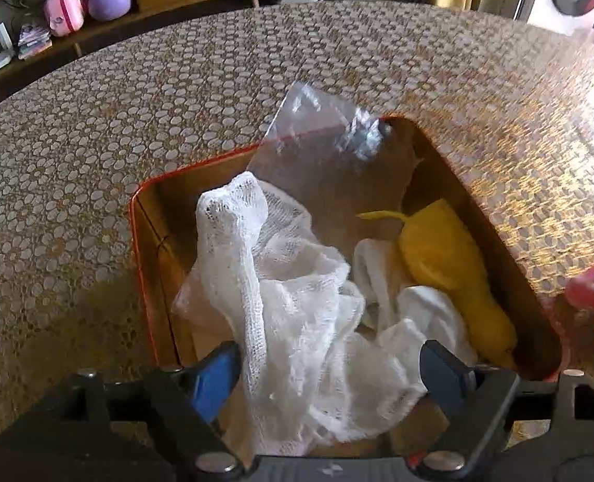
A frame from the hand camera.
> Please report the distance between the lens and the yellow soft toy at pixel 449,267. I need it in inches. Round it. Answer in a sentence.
The distance between the lens and the yellow soft toy at pixel 449,267 is 8 inches.
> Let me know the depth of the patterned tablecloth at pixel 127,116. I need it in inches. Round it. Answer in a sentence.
In camera coordinates, the patterned tablecloth at pixel 127,116 has a depth of 14 inches.
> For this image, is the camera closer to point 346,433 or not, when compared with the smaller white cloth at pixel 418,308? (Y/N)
Y
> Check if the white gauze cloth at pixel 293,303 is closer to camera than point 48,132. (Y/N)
Y
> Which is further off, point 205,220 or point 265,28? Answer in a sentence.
Checking point 205,220 against point 265,28, the farther from the camera turns out to be point 265,28.
